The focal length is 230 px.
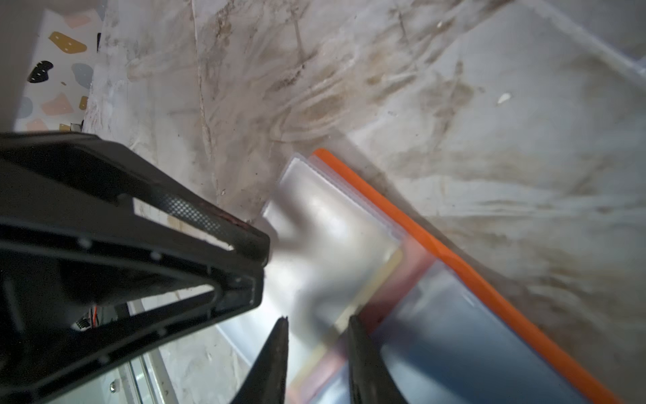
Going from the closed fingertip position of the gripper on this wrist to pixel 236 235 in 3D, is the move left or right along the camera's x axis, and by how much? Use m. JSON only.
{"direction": "left", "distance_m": 0.033}

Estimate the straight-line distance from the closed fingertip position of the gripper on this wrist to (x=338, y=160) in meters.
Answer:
0.070

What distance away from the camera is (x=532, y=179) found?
7.0 cm

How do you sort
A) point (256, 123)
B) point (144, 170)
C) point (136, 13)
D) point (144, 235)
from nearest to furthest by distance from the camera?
point (144, 235) < point (144, 170) < point (256, 123) < point (136, 13)

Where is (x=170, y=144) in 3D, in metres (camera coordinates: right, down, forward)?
(-0.135, -0.047, 0.205)

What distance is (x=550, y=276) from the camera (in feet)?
0.220

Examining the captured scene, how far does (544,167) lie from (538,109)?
1.7cm

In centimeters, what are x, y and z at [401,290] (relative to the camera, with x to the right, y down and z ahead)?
(3.0, 3.1, 8.2)

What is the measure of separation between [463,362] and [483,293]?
21 mm

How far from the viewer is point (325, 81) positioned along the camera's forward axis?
11.4 centimetres

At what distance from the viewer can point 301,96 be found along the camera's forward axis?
0.122m

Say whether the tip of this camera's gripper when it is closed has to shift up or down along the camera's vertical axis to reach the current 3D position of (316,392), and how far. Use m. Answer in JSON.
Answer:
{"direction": "down", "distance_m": 0.032}

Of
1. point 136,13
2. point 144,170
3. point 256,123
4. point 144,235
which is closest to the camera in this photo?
point 144,235

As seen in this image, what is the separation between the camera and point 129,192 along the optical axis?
86mm

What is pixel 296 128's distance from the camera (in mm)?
124

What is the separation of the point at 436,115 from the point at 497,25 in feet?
0.103

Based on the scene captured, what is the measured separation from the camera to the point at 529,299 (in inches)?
2.74

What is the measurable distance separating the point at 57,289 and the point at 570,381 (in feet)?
0.488

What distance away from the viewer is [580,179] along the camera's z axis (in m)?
0.065

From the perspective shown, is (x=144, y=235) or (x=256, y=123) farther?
(x=256, y=123)

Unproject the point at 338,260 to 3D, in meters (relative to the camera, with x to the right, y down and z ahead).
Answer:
(0.008, 0.024, 0.096)

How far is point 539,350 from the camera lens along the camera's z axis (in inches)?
2.50

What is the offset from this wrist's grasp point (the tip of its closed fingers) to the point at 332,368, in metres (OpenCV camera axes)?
(0.007, 0.018, 0.004)

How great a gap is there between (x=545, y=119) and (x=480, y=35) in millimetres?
35

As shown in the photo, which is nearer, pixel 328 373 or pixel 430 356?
pixel 430 356

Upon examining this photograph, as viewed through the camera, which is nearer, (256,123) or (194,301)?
(194,301)

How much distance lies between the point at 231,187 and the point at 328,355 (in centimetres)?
11.0
